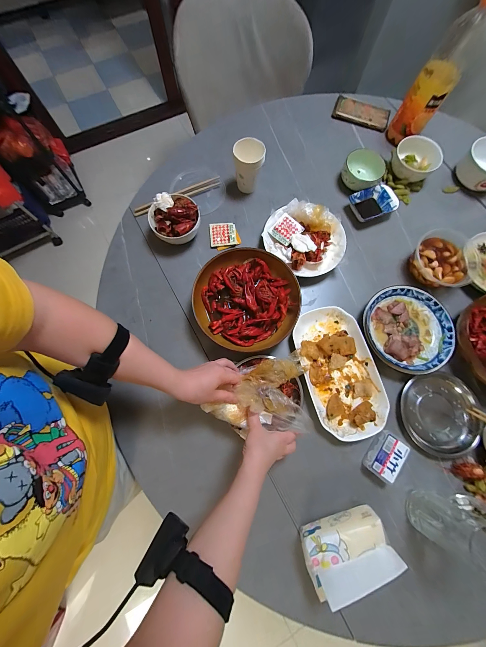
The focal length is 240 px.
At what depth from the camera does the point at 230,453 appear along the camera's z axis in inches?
19.43

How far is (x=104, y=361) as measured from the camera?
1.045 feet

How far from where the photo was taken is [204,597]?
0.256 meters

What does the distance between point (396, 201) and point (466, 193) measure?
26.1 centimetres

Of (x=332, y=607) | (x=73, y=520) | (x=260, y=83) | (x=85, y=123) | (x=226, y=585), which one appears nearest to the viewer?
(x=226, y=585)

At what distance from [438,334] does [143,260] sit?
716mm

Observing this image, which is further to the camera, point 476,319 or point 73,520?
point 476,319

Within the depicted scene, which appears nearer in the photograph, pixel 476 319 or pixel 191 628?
pixel 191 628

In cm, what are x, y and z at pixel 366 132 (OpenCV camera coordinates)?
(37.3, -57.8, 73.3)

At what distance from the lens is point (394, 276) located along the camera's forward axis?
24.46 inches

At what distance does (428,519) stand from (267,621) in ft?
4.350

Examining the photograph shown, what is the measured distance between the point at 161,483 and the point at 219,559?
24.7cm

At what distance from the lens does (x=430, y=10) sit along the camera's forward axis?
1052 millimetres

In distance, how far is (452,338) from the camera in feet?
1.737

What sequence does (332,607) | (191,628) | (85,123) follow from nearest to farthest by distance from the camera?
(191,628) < (332,607) < (85,123)

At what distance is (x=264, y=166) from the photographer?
0.677 meters

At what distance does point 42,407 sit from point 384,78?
198.3 cm

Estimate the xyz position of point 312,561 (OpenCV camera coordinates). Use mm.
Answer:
(119, 410, 417)

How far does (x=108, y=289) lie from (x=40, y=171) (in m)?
1.274

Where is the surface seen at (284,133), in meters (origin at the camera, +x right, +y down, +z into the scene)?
(0.119, -0.550, 0.700)

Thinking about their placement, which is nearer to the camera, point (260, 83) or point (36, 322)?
point (36, 322)

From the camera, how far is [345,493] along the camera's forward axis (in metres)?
0.492

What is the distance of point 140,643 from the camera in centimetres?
24.0
